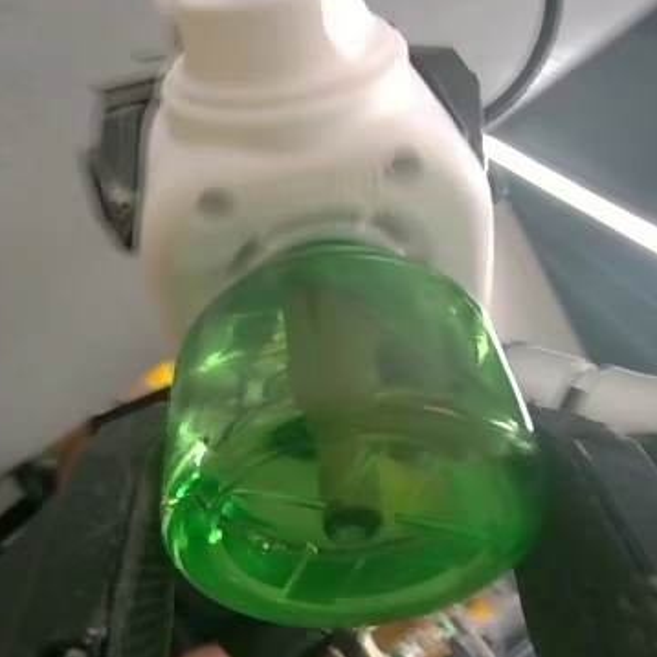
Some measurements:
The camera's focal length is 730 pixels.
Q: the green translucent bottle how wide
A: roughly 1.5 inches
Q: Tell me the distance from the viewpoint to the green translucent bottle.
A: roughly 3.0 inches
